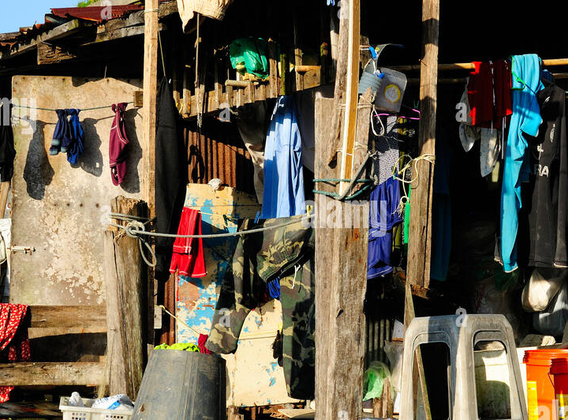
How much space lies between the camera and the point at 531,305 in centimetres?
898

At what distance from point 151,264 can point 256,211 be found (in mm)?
3079

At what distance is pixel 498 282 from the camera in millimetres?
9220

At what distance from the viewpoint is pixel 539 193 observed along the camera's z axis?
8574 mm

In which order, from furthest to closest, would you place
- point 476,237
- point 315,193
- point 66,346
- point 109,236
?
point 66,346
point 476,237
point 109,236
point 315,193

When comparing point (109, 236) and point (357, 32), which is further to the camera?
point (109, 236)

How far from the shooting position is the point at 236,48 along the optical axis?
32.8ft

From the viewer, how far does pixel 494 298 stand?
9271mm

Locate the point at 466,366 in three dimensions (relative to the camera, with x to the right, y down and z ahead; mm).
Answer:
(990, 850, 5737)

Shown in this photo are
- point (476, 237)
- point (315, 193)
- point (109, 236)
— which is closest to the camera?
point (315, 193)

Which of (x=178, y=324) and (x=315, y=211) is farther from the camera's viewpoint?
(x=178, y=324)

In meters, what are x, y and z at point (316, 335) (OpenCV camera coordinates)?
(0.16, 0.60, 5.11)

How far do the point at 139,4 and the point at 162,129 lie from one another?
160cm

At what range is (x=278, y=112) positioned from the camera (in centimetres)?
966

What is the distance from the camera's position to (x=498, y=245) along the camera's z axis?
8862 millimetres

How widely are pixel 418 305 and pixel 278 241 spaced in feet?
4.18

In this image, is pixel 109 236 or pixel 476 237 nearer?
pixel 109 236

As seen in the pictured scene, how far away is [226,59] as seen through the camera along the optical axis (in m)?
10.5

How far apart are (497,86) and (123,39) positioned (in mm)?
4353

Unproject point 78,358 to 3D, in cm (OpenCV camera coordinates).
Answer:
(-213, 154, 1117)

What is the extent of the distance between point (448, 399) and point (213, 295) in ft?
13.0

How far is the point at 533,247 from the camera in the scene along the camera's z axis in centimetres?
855

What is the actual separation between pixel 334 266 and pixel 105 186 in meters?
7.18
